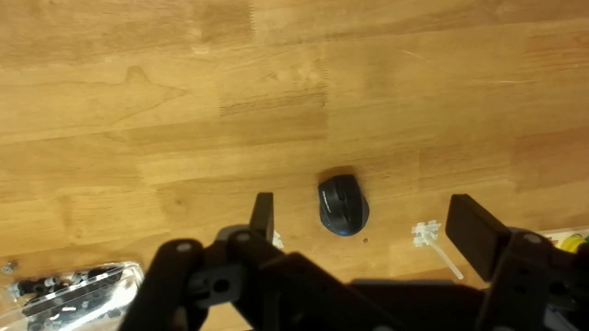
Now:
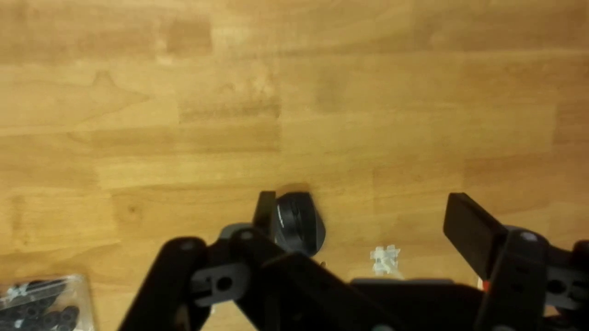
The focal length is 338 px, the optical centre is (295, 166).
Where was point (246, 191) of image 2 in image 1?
[290, 179]
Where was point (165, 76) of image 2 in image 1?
[202, 67]
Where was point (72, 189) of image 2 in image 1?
[118, 187]
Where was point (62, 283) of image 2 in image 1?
[119, 269]
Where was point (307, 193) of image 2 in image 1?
[353, 177]
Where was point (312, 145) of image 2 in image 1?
[359, 131]
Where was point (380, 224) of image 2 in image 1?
[422, 203]
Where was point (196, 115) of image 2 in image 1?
[237, 107]
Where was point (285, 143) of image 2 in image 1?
[331, 131]
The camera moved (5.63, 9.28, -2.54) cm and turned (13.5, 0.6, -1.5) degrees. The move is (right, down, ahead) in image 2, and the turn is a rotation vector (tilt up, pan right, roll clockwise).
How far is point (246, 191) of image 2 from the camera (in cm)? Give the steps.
Same point in image 1: (290, 179)
Lens distortion: small
Without the rotation = (290, 179) rotated by (-13.5, -0.6, 1.5) degrees = (285, 261)
Shift in y = 261 − 191 = 70 px
Pixels from centre = 261 − 166 = 95 px
Depth = (focal length × move down − pixels from centre × move ahead) / shift = (338 × 9.28 − 95 × (-2.54)) / 70 = (3136.64 − (-241.3)) / 70 = 3377.94 / 70 = 48.3 cm
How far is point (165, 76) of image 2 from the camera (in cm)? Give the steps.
Same point in image 1: (202, 67)
Lens distortion: small
Without the rotation = (202, 67) rotated by (-13.5, -0.6, 1.5) degrees = (203, 147)
Shift in y = 147 − 76 = 71 px
Pixels from centre = 147 − 166 = -19 px
Depth = (focal length × move down − pixels from centre × move ahead) / shift = (338 × 9.28 − (-19) × (-2.54)) / 71 = (3136.64 − 48.26) / 71 = 3088.38 / 71 = 43.5 cm
